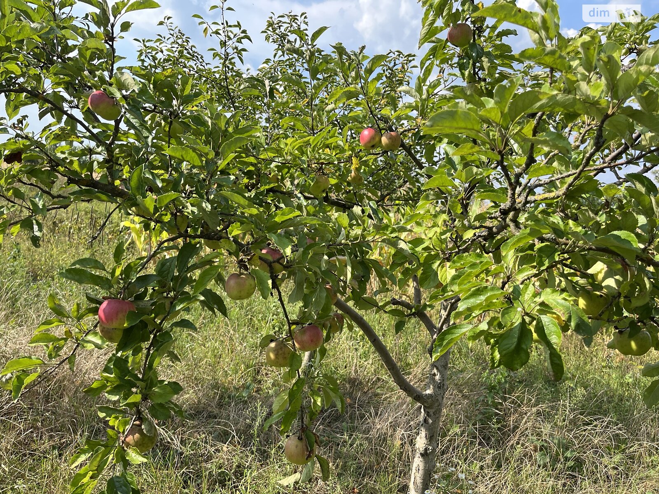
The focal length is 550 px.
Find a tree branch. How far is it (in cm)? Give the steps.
Position in the image: (383, 354)
Endpoints: (339, 298), (422, 404)
Size in pixels = √((422 − 339)² + (404 − 298)²) = 135 px
Physical size ≈ 33.2 cm
Depth = focal length × physical size ÷ size in pixels = 550 × 33.2 ÷ 135 = 135.3 cm
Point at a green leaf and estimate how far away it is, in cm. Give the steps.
Position in the image: (551, 344)
Endpoints: (544, 315), (559, 380)
Size in pixels = √((559 − 544)² + (380 − 315)²) = 67 px
Physical size ≈ 8.1 cm
Depth = focal length × physical size ÷ size in pixels = 550 × 8.1 ÷ 67 = 66.5 cm
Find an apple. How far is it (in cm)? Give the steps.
Position in the image: (631, 343)
Endpoints: (608, 343), (652, 343)
Size in pixels = 652 − 608 = 44 px
Physical size ≈ 7.6 cm
Depth = focal length × physical size ÷ size in pixels = 550 × 7.6 ÷ 44 = 95.0 cm
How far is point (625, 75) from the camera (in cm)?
62.3
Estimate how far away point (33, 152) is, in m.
0.994
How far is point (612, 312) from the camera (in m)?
0.896
